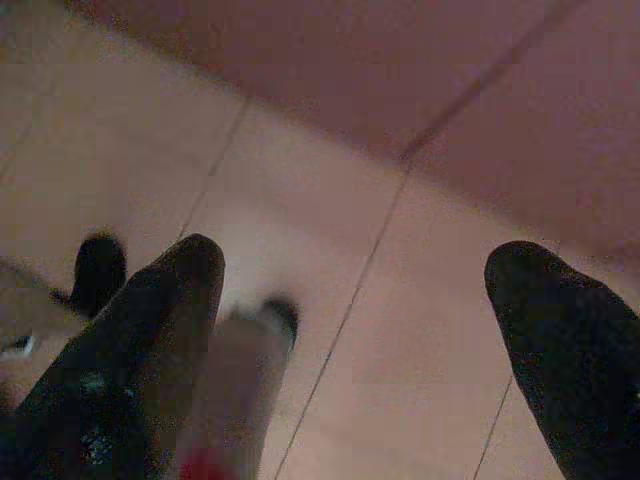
What's the depth to the point at [566, 67]? 12.5 inches
The point at [582, 408] nearer to the lens than the point at [123, 251]? Yes or no? yes
How far apart are the point at [201, 181] and the point at [123, 251] in real space, point to point? 6.1 inches
Can you tell me which is farther away, the point at [514, 290] or the point at [389, 217]? the point at [389, 217]
Is the point at [613, 17] nearer the camera than the point at [201, 181] is? Yes or no? yes
I want to know how far the point at [514, 290] is from the point at [389, 217]. 22.1 inches
